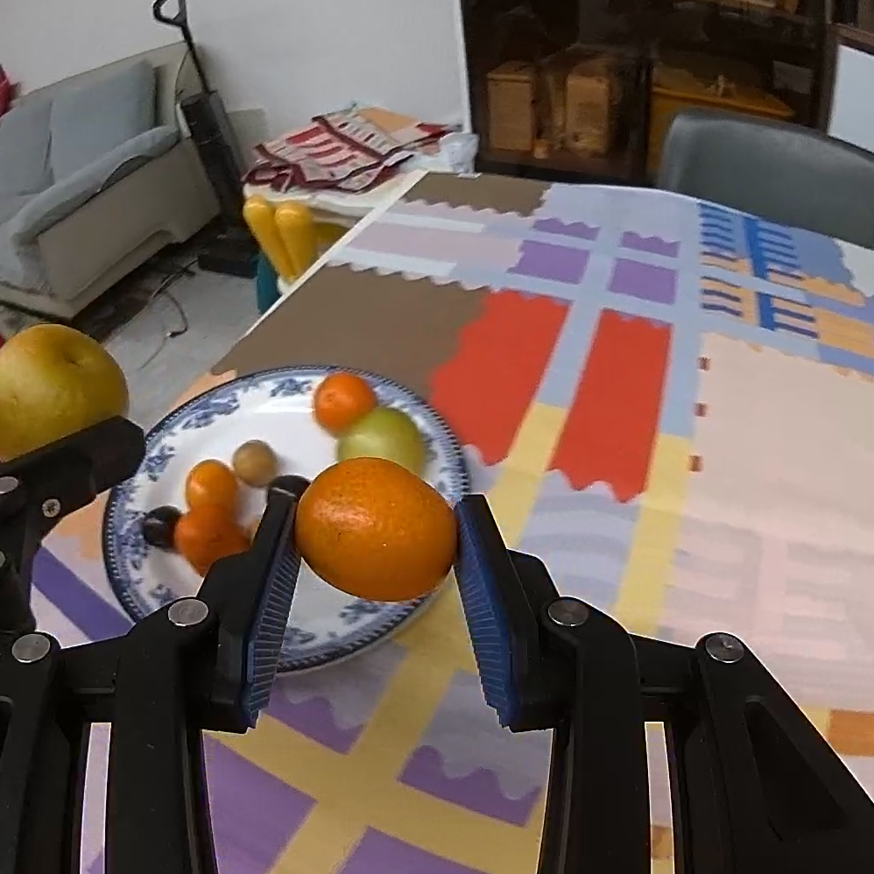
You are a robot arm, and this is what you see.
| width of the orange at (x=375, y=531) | 34 mm. |
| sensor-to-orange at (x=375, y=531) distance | 103 mm. |
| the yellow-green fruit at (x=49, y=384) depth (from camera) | 131 mm. |
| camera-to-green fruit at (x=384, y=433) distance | 282 mm. |
